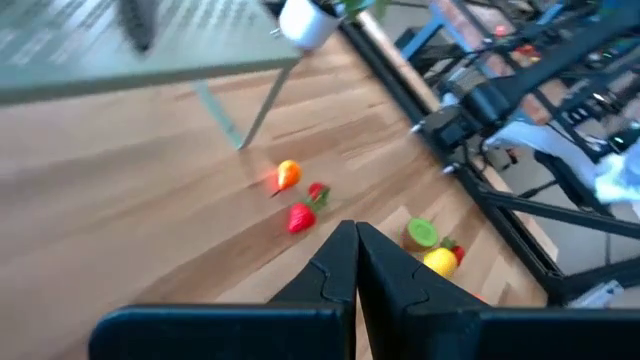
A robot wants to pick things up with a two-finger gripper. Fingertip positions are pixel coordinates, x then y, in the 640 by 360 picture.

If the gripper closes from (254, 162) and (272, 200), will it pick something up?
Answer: No

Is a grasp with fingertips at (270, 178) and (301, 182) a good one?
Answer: Yes

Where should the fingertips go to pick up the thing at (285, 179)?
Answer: [[269, 165], [300, 192]]

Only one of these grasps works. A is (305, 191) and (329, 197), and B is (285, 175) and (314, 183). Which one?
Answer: A

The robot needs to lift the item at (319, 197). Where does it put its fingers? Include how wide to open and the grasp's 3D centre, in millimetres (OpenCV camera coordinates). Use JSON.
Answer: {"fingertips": [[303, 191], [332, 199]], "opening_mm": 43, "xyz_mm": [-5, 17, 425]}

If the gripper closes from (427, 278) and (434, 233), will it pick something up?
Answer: Yes

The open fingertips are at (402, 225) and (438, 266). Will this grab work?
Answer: No

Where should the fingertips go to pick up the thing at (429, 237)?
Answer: [[427, 275], [440, 237]]

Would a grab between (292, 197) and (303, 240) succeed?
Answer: Yes

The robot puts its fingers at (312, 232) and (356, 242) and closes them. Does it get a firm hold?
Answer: No

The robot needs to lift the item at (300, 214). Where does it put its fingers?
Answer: [[281, 213], [316, 227]]

